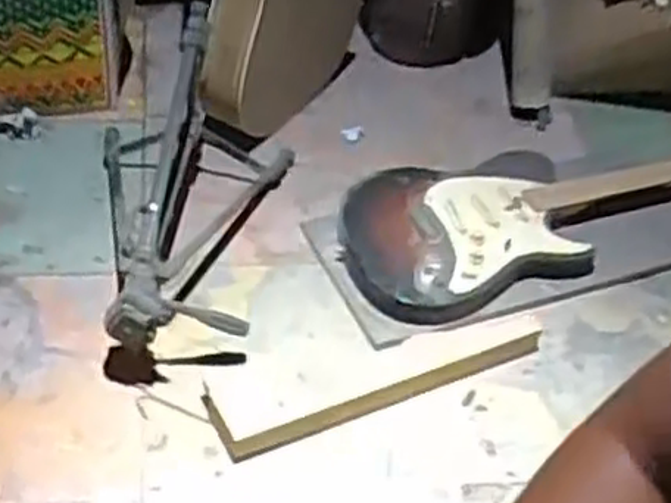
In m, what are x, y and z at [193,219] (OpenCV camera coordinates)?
(-0.240, -0.053, 1.628)

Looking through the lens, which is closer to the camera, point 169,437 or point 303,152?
point 169,437

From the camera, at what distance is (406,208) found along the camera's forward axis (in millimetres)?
1514

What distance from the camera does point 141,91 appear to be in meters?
1.742

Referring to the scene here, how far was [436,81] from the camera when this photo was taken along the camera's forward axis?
193.2 cm

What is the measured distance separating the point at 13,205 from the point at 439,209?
669 millimetres

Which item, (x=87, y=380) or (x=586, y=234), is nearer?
(x=87, y=380)

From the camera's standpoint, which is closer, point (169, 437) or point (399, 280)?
point (169, 437)

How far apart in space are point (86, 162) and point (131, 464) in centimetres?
57.7

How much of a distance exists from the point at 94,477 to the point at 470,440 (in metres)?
0.490

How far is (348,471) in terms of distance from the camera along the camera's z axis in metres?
1.272

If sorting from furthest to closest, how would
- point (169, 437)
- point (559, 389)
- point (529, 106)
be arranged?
point (529, 106) → point (559, 389) → point (169, 437)

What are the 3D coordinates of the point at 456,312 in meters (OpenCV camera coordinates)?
(0.167, 0.086, 1.420)

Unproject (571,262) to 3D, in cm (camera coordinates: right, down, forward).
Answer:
(35.0, 1.6, 153.8)

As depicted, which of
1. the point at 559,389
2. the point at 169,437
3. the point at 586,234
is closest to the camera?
the point at 169,437

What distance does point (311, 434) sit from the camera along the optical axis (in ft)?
4.200

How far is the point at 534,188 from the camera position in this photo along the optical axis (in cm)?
160.2

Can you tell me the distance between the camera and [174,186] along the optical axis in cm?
162.3

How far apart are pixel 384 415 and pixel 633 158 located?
2.236ft

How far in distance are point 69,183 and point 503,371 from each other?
734 millimetres

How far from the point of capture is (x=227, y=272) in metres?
1.472

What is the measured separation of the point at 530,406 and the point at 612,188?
0.452 meters

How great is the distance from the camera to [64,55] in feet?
5.285
